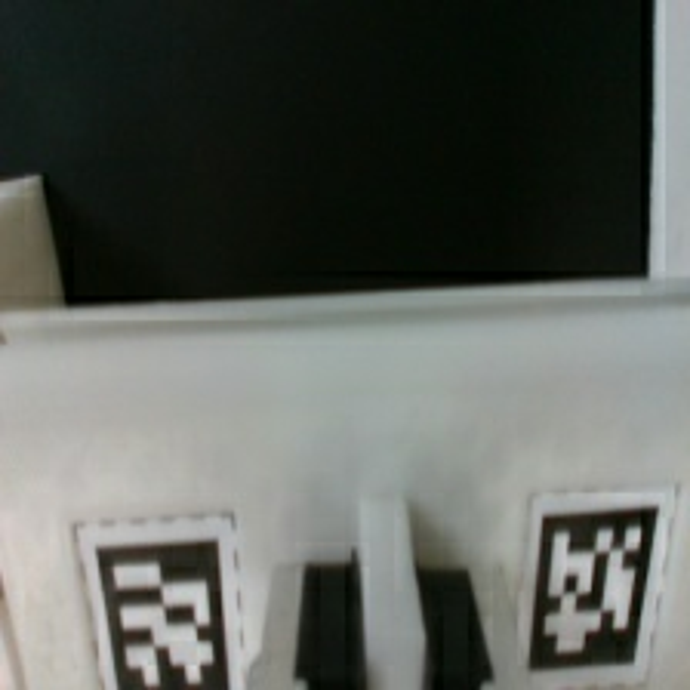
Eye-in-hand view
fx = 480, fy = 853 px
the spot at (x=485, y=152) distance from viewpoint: 13.3 cm
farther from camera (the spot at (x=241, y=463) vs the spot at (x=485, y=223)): the spot at (x=485, y=223)
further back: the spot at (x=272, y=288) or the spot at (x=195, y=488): the spot at (x=272, y=288)
